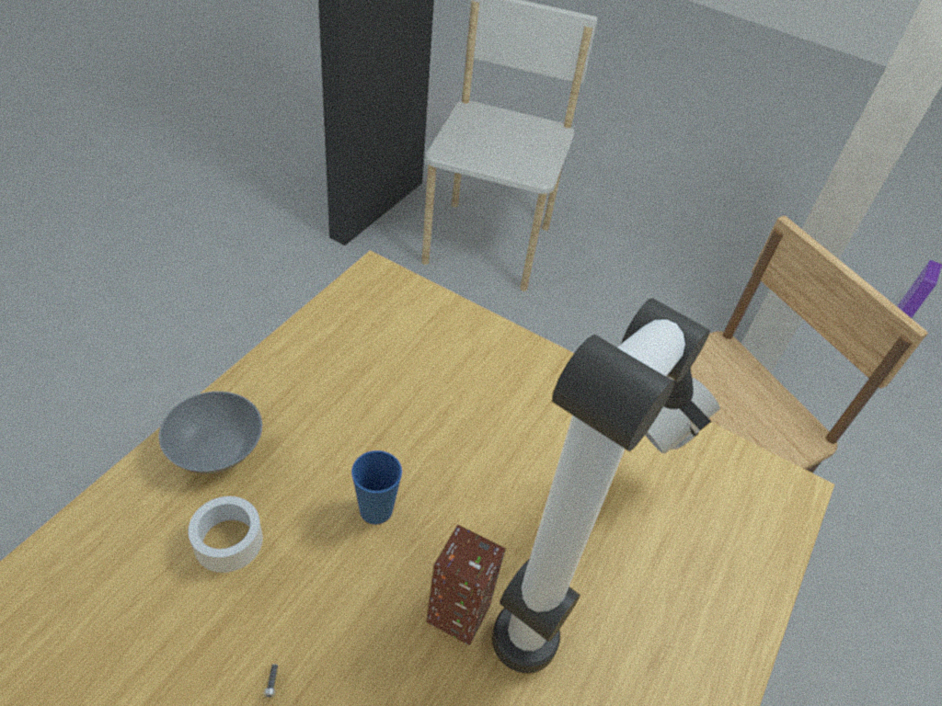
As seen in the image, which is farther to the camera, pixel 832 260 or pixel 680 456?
pixel 832 260

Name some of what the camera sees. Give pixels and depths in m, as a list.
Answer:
- box (464, 584): 0.986 m
- bolt (271, 682): 1.033 m

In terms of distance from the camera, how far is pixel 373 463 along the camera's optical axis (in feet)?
3.926

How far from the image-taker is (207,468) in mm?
1250

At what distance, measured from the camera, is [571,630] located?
3.728 feet

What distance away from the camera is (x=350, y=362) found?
56.88 inches

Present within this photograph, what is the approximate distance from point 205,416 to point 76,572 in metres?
0.309

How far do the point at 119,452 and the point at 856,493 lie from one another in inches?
86.09

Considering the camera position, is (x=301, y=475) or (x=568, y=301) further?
(x=568, y=301)

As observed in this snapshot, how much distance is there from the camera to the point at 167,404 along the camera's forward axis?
2.310 meters

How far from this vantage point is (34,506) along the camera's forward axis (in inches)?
80.38

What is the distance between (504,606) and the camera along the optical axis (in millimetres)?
1012

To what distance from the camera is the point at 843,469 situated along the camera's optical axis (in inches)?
94.38

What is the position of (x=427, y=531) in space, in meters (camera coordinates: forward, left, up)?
(1.222, 0.070, -0.285)

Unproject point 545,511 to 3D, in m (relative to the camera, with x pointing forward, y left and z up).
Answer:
(0.838, -0.081, -0.173)

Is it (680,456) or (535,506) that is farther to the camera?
(680,456)

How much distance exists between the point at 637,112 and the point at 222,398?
119.05 inches

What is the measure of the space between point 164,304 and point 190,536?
64.68 inches
